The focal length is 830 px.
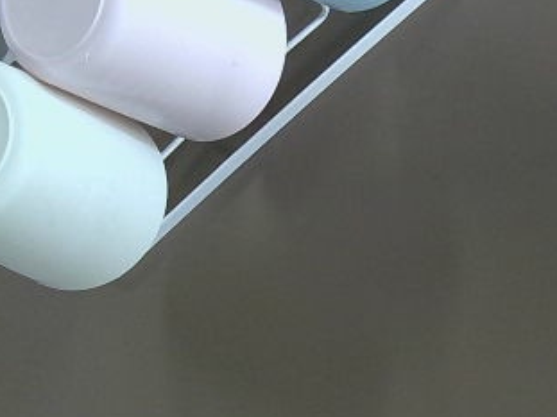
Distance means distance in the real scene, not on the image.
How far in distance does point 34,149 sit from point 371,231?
0.583 feet

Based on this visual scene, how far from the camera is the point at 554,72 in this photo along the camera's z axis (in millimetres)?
395

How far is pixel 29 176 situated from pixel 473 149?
0.211 m

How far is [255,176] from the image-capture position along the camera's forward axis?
422 millimetres

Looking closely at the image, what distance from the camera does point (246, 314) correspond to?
409mm

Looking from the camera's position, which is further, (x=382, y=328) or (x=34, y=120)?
(x=382, y=328)

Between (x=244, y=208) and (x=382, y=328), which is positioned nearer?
(x=382, y=328)

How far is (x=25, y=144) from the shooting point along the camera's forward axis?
10.75 inches

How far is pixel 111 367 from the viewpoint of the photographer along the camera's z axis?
1.379ft

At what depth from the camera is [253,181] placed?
16.60 inches

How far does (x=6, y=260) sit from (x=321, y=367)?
0.517ft

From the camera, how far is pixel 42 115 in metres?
0.280

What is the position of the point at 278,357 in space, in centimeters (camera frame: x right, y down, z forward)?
(0.0, 7.2, 40.1)

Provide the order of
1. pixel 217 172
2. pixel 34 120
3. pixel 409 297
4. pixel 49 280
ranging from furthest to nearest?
pixel 217 172 → pixel 409 297 → pixel 49 280 → pixel 34 120

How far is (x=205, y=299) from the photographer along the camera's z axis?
41.5cm

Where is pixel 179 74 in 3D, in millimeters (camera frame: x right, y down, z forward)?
(-34, -46, 300)

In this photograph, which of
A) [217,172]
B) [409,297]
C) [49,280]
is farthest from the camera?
[217,172]

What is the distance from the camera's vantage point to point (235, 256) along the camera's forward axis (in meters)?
0.416

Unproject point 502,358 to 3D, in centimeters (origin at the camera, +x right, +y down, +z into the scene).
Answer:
(10.3, 6.9, 37.4)

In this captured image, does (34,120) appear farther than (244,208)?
No

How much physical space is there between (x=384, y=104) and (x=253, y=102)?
0.103 meters

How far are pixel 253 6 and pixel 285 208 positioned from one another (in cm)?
12.5

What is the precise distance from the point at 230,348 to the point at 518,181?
16.1 centimetres
